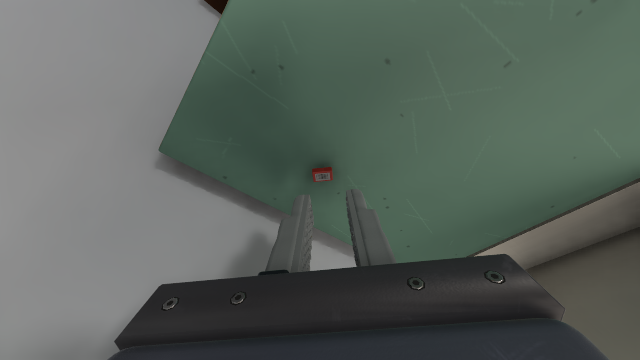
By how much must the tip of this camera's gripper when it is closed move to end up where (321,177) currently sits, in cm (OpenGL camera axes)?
(-0.5, 1.9, -1.5)

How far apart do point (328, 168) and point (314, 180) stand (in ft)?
0.047

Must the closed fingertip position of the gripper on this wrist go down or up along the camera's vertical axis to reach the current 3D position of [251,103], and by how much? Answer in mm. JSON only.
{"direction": "up", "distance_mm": 64}

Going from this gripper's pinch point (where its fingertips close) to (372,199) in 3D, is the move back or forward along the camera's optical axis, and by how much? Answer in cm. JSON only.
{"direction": "forward", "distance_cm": 4.0}

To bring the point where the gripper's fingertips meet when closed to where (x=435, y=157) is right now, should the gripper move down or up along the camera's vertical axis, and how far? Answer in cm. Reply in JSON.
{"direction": "up", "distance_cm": 3.4}

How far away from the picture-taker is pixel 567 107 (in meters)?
0.151

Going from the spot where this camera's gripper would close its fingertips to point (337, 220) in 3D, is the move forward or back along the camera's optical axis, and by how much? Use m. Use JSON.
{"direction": "forward", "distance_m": 0.058}

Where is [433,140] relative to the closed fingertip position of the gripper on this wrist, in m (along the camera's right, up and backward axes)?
(0.073, 0.045, -0.002)

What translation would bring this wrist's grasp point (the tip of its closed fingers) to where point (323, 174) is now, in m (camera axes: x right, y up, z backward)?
(-0.004, 0.021, -0.013)

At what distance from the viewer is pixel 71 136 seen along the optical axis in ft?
0.504

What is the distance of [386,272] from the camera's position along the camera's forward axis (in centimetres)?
7.0

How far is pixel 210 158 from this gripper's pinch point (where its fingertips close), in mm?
91

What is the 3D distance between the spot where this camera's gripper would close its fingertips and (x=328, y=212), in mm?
52

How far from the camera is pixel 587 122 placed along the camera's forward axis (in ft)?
0.520

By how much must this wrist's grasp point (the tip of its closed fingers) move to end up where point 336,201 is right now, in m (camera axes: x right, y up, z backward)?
(0.008, -0.001, -0.041)

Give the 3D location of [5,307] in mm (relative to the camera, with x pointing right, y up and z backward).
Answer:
(-131, -53, -98)

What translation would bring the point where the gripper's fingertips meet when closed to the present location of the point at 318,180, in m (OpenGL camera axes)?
(-0.008, 0.017, -0.017)

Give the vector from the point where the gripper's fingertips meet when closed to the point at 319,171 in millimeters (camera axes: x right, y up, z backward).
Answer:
(-7, 23, -12)

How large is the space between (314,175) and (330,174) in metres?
0.012
